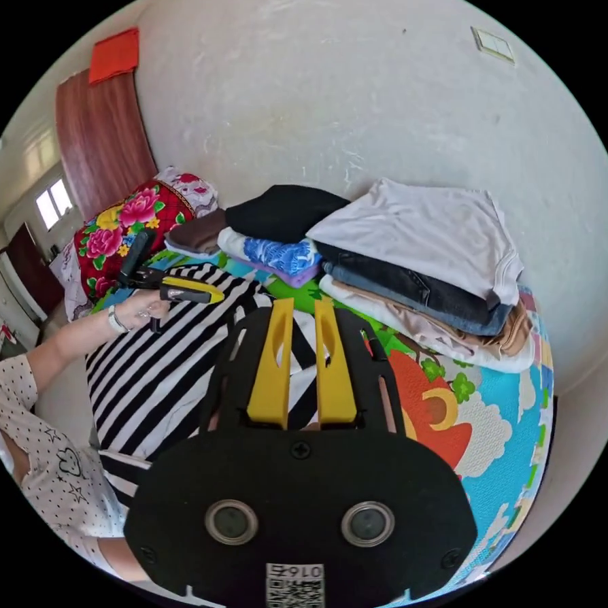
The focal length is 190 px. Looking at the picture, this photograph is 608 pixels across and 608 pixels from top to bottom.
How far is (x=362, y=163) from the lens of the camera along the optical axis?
615 millimetres

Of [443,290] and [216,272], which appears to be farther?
[216,272]

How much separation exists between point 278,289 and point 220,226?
0.521 meters

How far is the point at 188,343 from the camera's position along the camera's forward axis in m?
0.493

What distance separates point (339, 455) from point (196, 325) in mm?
602

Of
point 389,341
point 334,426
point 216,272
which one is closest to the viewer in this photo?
point 334,426

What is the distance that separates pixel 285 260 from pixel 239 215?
0.329 m

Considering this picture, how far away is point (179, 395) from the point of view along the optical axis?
378 mm

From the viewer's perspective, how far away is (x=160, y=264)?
870 millimetres

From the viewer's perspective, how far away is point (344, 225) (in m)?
0.447

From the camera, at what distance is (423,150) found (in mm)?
449

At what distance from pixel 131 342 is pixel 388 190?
3.335 ft

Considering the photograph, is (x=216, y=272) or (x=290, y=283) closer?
(x=290, y=283)

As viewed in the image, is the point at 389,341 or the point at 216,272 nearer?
the point at 389,341

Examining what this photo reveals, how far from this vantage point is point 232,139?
2.671ft

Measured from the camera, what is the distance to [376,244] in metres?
0.382

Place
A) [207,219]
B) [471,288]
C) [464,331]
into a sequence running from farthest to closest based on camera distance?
[207,219]
[464,331]
[471,288]

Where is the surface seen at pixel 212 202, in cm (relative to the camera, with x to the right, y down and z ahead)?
(-65.8, -73.4, 118.0)

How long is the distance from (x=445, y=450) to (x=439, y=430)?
0.043 meters

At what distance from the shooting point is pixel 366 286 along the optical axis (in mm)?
453

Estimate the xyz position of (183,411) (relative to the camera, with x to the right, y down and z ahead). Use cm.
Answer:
(-27.8, 24.8, 34.8)

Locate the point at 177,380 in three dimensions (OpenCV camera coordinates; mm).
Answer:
(-324, 196, 406)

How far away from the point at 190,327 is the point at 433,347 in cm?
67.2
